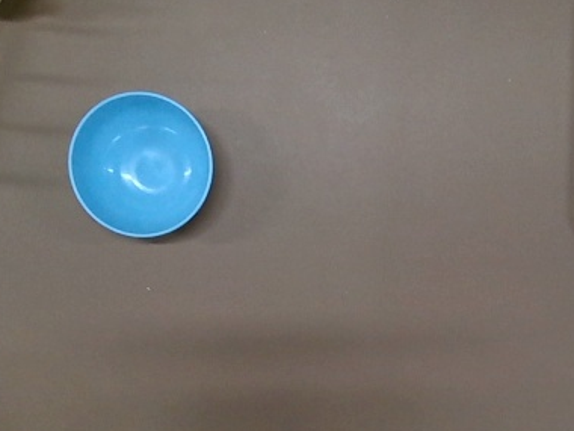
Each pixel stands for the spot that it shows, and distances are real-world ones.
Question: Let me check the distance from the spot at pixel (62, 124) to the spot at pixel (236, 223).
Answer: 200 mm

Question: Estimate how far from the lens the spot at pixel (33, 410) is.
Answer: 620 mm

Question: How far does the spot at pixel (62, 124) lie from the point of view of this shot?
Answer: 611 mm

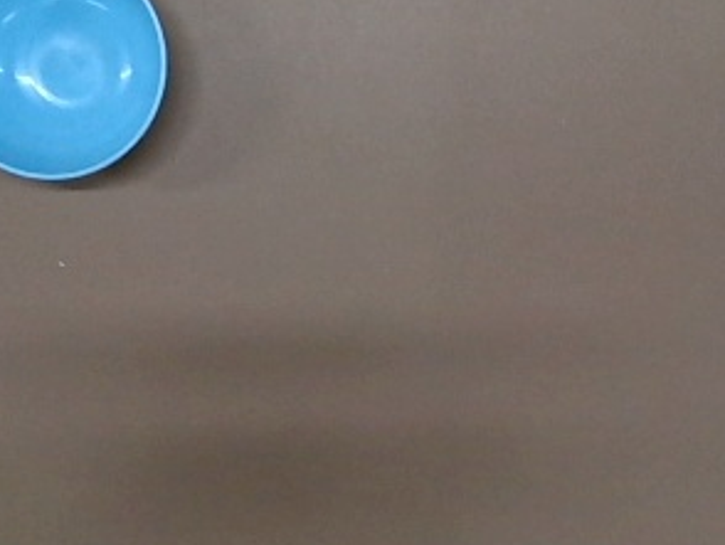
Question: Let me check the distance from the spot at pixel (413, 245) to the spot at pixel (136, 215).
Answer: 175 mm

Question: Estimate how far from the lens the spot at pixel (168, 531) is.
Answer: 632 mm

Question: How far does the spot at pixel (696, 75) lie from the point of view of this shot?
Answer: 599 mm

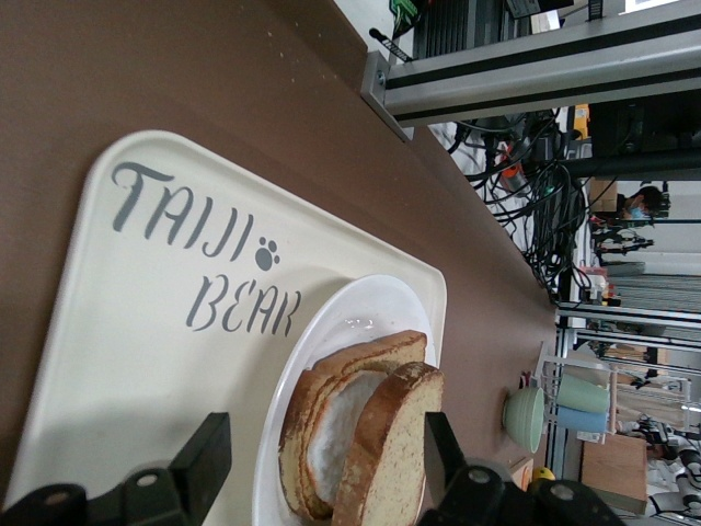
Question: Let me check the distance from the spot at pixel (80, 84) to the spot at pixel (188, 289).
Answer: 97 mm

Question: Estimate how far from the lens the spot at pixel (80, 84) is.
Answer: 164 mm

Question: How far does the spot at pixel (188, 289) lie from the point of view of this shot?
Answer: 209 mm

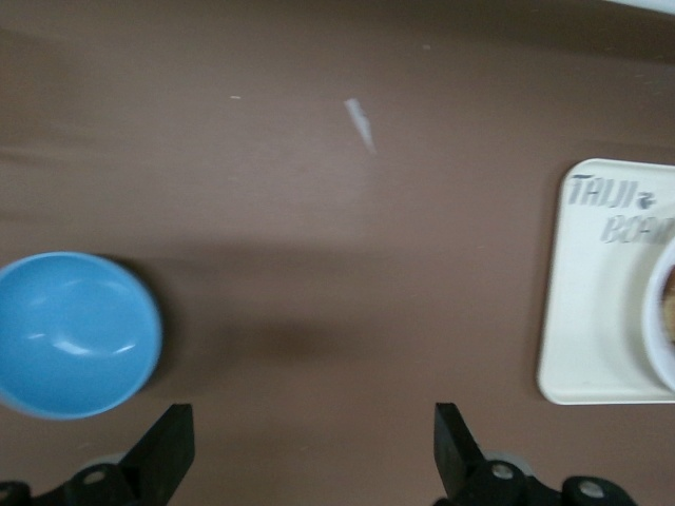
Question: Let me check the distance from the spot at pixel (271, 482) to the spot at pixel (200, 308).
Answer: 192 mm

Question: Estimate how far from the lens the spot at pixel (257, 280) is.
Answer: 383 mm

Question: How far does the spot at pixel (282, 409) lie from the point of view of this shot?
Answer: 403 mm

